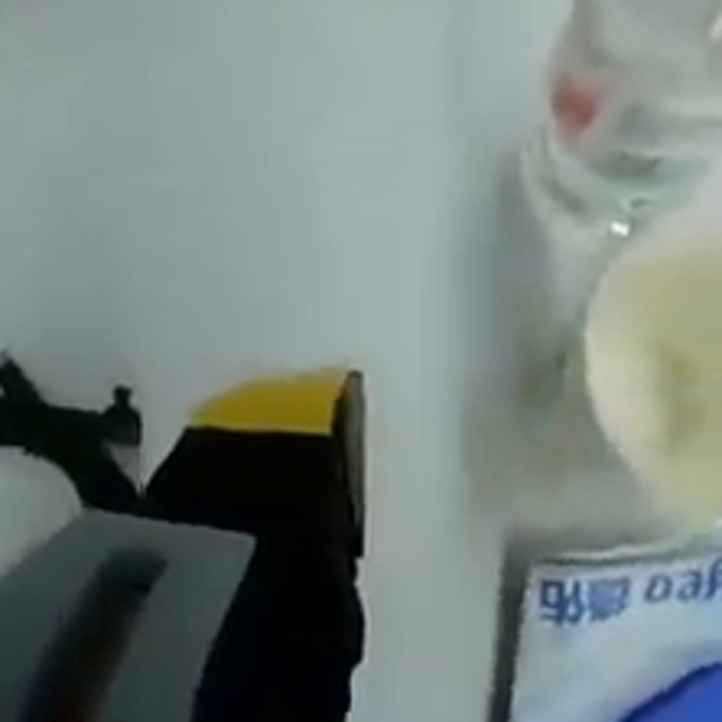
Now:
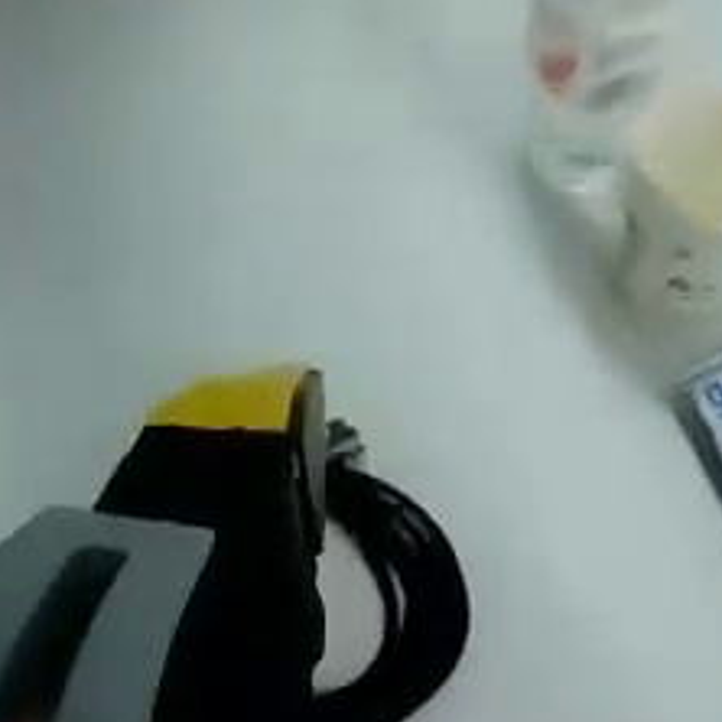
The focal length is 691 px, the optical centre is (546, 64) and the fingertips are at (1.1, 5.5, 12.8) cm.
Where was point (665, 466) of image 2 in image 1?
[457, 648]
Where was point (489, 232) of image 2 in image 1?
[429, 251]
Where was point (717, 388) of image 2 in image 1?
[557, 588]
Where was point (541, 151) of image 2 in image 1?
[534, 162]
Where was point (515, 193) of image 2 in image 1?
[484, 203]
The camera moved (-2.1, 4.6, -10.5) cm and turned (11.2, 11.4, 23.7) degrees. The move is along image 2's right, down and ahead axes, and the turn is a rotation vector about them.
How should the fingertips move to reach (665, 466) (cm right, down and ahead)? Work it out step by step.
Same point in image 1: (457, 648)
Lens distortion: too large to triangulate
Depth ≈ 22.5 cm
Right of the camera ≈ 4.4 cm
Down from the camera ≈ 15.1 cm
Offset = (right, down, depth) − fingertips = (4.4, 15.1, 22.5) − (1.1, 5.5, 12.8) = (3.3, 9.6, 9.7) cm
Between the fingers? no
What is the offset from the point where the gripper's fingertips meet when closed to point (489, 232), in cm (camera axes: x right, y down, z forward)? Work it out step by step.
Same point in image 1: (429, 251)
Lens distortion: small
With the camera's turn undone = (429, 251) rotated by (-11.2, -11.4, -23.7) degrees = (397, 482)
Shift in y = 482 − 232 = 250 px
Pixels from centre = 482 − 64 = 418 px
Depth = (focal length × move down − pixels from centre × move ahead) ÷ shift = (691 × 4.6 − 418 × (-10.5)) ÷ 250 = (3178.6 − (-4389)) ÷ 250 = 7567.6 ÷ 250 = 30.3 cm
Right of the camera ≈ -2.6 cm
Down from the camera ≈ 7.5 cm
Offset = (right, down, depth) − fingertips = (-2.6, 7.5, 30.3) − (1.1, 5.5, 12.8) = (-3.7, 2.0, 17.5) cm
Between the fingers? no
